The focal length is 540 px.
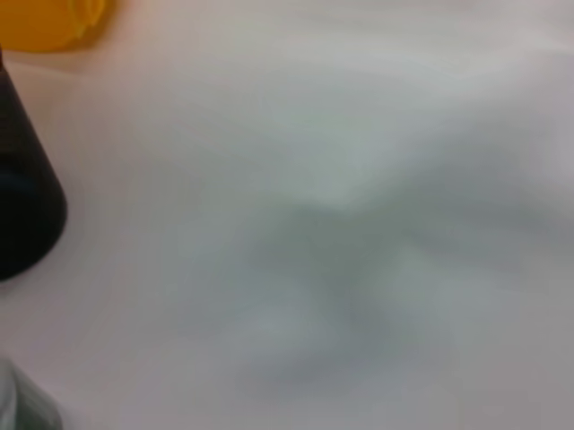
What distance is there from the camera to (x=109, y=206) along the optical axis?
1.013ft

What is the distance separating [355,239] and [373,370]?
74mm

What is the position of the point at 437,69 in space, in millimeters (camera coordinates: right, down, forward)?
(110, -105, 388)

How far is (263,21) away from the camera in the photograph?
0.40 metres

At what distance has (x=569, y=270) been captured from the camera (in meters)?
0.30

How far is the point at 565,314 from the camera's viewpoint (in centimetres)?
29.0

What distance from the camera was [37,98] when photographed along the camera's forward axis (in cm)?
34.8

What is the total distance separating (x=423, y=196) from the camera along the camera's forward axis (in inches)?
12.84

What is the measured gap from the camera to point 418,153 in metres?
0.34

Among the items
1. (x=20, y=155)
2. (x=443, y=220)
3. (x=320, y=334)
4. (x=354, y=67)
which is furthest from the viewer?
(x=354, y=67)

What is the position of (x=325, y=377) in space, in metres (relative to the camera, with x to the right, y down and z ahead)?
(0.021, 0.077, 0.263)

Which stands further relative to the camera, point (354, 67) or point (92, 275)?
point (354, 67)

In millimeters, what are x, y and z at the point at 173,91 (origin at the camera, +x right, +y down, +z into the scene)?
(-70, -83, 360)

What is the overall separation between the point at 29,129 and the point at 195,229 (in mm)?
97

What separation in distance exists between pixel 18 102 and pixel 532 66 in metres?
0.34

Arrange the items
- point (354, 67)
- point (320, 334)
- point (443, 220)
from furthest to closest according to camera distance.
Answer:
point (354, 67) → point (443, 220) → point (320, 334)

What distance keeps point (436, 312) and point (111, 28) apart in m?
0.29

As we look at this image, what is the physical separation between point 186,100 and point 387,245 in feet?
0.52

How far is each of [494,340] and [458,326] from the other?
0.02 meters

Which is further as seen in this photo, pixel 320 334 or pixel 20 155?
pixel 320 334

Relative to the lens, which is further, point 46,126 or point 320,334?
point 46,126

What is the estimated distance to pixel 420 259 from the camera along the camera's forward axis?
11.90 inches

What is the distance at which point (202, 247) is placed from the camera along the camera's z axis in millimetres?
298
